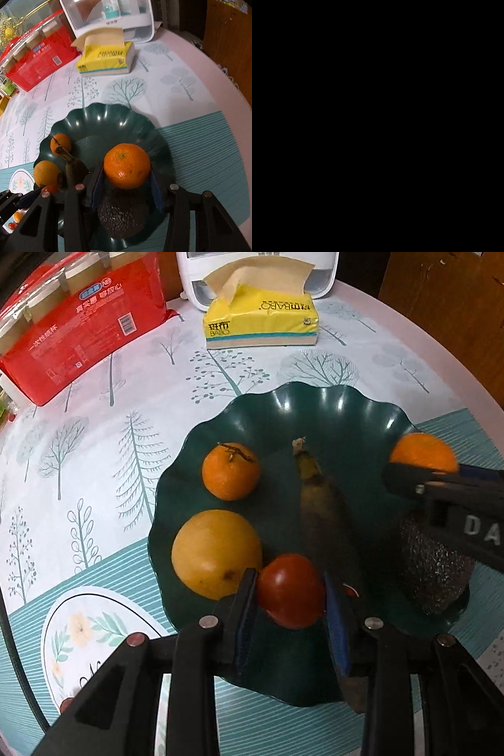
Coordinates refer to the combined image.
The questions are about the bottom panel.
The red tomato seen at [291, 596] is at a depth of 103 millimeters.
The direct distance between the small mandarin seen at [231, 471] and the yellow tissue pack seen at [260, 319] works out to 201 millimeters.
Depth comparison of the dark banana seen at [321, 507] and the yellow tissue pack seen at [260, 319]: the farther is the yellow tissue pack.
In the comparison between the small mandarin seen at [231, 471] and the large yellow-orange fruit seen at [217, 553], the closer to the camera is the large yellow-orange fruit.
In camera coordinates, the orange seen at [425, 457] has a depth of 120 millimeters.
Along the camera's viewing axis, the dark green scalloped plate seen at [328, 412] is 194 millimeters out.
